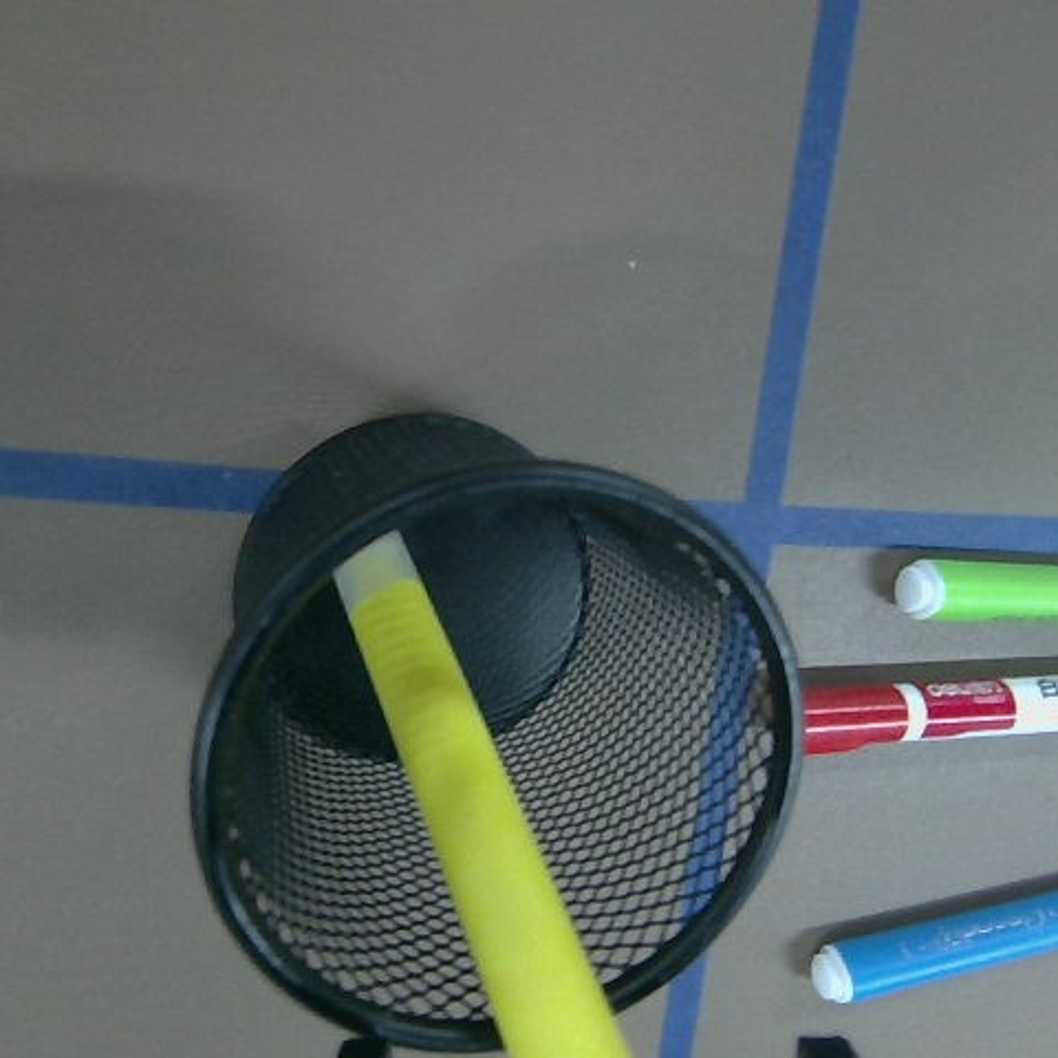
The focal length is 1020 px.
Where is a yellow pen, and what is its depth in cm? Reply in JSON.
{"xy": [455, 794], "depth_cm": 14.6}
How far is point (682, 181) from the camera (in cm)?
23.0
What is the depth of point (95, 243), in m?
0.20
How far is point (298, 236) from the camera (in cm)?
21.2
